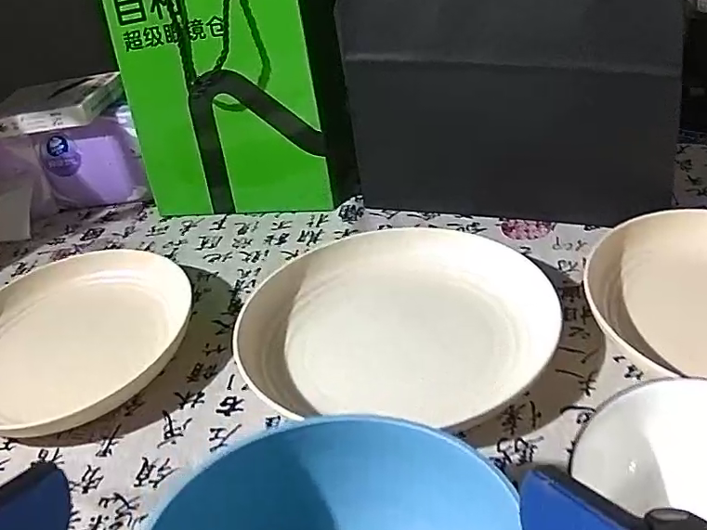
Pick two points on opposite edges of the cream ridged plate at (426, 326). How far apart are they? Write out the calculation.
True span ≈ 21.0 cm
Edge pixels: (240, 315), (558, 336)
Span in pixels = √((558 − 240)² + (336 − 315)²) = 319 px
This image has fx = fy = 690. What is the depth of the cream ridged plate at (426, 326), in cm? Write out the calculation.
Distance = focal length × true span / span in pixels = 690 × 21.0 / 319 = 45.4 cm
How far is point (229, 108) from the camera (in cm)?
59.1
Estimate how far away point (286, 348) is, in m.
0.47
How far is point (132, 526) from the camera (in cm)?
36.9
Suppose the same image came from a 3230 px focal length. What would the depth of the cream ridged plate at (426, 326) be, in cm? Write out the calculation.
Distance = focal length × true span / span in pixels = 3230 × 21.0 / 319 = 212.6 cm
